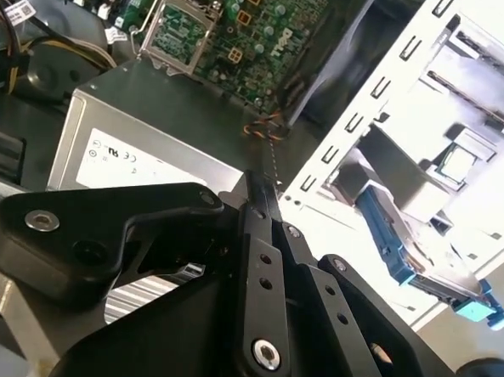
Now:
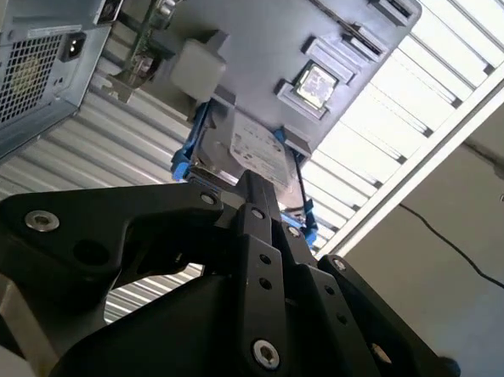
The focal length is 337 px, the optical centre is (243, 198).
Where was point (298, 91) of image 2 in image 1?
[442, 170]
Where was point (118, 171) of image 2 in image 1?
hidden
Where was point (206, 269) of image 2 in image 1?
on the gripper
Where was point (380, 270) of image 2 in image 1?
hidden
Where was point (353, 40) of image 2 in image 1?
[503, 130]
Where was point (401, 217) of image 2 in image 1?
hidden
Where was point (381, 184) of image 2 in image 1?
[501, 237]
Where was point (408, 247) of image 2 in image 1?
hidden
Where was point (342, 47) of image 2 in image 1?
[488, 133]
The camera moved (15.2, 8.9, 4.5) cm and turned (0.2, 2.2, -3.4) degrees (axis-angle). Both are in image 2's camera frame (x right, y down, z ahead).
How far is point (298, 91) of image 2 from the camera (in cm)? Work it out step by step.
In image 1: (442, 170)
Lens distortion: small
Corrected for the turn = (442, 170) rotated by (-0.2, -2.2, 3.4) degrees = (426, 183)
Parallax in x = 426 − 298 = 128 px
Pixels from centre = 426 − 243 = 183 px
Depth = (focal length × move right − pixels from centre × move ahead) / parallax = (337 × 15.2 − 183 × 4.5) / 128 = (5122.4 − 823.5) / 128 = 4298.9 / 128 = 33.6 cm
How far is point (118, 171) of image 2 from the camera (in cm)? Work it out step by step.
In image 1: hidden, so can't triangulate
Estimated depth ≈ 39.9 cm
